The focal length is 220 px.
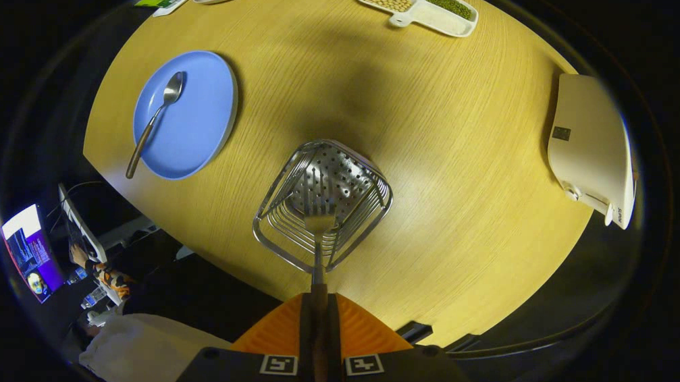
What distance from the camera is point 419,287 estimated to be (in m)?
0.274

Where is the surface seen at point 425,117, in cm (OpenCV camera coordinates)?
(9.6, -9.6, 22.2)

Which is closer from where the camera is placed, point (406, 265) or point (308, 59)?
point (308, 59)

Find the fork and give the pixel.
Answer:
(317, 231)

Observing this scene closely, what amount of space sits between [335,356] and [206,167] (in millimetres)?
294

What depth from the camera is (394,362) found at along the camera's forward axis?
0.055 m

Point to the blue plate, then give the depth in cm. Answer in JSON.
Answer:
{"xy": [202, 129], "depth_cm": 24.4}

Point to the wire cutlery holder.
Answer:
[357,169]

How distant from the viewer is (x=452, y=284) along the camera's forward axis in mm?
267

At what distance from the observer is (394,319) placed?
0.965 feet

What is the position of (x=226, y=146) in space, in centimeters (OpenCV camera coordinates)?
(-14.4, -7.0, 25.5)

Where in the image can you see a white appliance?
[591,145]

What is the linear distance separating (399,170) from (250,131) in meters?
0.182

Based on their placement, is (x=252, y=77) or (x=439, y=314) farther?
(x=439, y=314)

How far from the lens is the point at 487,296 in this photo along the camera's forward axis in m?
0.266

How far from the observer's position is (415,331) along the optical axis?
289 millimetres

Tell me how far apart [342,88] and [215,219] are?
0.264m

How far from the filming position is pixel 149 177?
281 millimetres

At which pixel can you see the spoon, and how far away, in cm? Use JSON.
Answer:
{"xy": [154, 121], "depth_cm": 24.2}

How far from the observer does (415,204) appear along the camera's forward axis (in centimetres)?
24.7

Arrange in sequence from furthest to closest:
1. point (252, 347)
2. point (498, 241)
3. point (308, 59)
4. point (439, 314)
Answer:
point (439, 314)
point (498, 241)
point (308, 59)
point (252, 347)

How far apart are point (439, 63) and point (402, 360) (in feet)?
0.988
